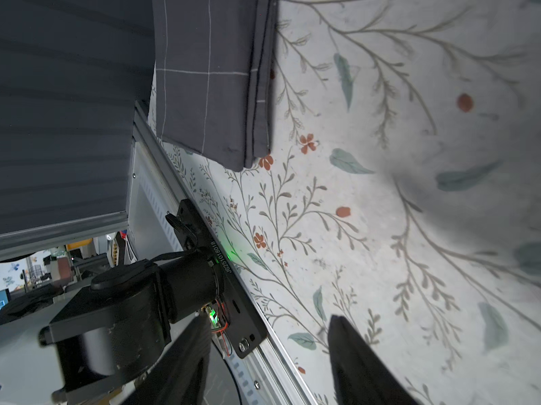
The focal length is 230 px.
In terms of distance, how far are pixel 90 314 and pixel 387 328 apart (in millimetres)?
220

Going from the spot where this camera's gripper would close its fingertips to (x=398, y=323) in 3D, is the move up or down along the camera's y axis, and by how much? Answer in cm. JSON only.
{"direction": "down", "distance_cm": 2.3}

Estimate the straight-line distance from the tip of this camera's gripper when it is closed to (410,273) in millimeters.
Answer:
91

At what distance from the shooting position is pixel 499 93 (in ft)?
0.32

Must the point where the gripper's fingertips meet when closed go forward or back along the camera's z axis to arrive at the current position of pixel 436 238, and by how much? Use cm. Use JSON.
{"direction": "forward", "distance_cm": 2.7}

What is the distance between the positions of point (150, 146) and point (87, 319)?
0.28 m

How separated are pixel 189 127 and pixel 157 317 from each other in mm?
183

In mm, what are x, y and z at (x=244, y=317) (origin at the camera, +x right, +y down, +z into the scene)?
(-29, 119, 255)

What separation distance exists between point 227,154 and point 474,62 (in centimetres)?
17.0

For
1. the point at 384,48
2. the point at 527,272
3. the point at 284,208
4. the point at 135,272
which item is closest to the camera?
the point at 527,272

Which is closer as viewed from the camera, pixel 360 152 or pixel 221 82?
pixel 360 152

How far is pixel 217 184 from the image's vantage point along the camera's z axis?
0.26 meters

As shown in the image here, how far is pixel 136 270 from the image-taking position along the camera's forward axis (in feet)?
0.74

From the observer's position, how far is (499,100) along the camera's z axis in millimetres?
97

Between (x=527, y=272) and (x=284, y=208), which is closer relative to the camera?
(x=527, y=272)

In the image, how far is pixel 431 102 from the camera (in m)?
0.11

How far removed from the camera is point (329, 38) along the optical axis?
143 millimetres

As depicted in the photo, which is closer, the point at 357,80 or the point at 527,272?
the point at 527,272

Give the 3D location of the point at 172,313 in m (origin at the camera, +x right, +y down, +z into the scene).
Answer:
(-0.103, 0.110, 0.243)

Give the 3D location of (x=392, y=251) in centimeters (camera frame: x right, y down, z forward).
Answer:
(7.5, 2.8, 14.0)

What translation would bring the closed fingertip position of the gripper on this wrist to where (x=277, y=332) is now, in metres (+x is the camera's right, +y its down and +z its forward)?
(0.006, 0.074, 0.137)

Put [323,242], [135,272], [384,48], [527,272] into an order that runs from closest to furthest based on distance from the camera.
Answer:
[527,272] → [384,48] → [323,242] → [135,272]

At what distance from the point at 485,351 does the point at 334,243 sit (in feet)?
0.30

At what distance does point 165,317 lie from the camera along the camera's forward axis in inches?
9.22

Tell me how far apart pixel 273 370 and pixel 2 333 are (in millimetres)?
233

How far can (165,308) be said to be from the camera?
236mm

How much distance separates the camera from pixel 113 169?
1.514 feet
